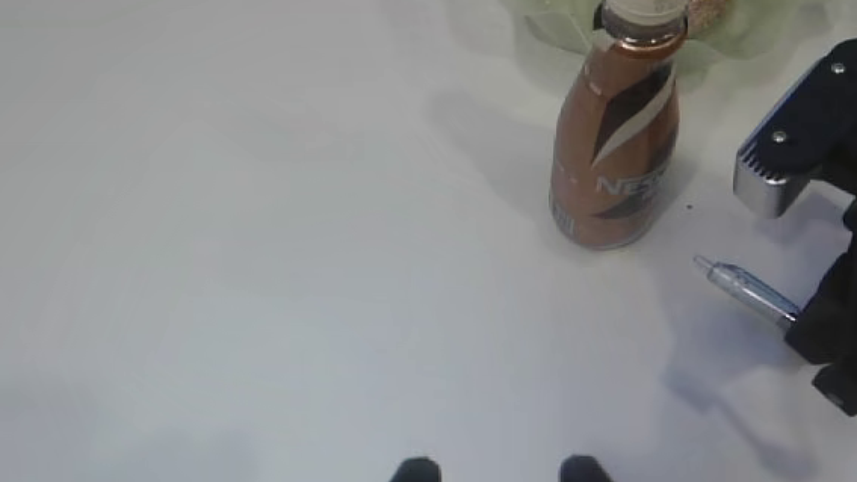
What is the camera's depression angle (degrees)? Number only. 58
